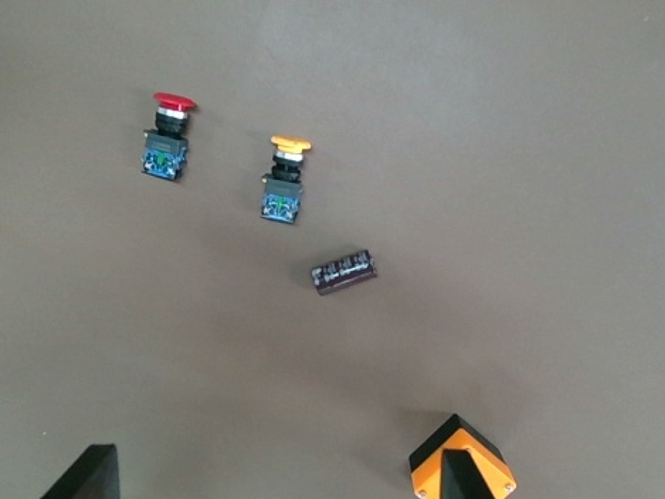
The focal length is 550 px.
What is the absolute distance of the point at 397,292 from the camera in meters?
0.57

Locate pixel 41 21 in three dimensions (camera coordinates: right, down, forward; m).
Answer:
(-0.281, -0.220, 0.527)

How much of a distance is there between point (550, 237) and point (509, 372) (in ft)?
0.49

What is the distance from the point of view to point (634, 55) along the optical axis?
516mm

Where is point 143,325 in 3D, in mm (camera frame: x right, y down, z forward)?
(-204, 82, 588)

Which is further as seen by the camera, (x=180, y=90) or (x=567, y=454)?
(x=567, y=454)

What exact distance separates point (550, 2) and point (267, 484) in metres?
0.58

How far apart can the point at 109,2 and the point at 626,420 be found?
0.68 meters

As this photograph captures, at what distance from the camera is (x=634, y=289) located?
0.56 metres

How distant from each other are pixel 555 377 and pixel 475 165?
244mm

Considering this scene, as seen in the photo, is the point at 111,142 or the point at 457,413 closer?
the point at 111,142

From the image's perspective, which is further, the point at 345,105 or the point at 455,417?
the point at 455,417

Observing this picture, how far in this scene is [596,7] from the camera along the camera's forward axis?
50.9cm

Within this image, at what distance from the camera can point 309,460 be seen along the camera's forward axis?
0.61 metres

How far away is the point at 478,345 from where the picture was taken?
1.901 feet

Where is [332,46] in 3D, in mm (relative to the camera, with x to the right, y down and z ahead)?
(0, -192, 522)

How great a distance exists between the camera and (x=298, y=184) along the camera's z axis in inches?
20.67

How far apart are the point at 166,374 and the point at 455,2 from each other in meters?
0.48

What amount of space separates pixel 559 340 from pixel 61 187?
1.777ft

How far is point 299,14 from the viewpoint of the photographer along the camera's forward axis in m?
0.52

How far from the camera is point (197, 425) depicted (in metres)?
0.61
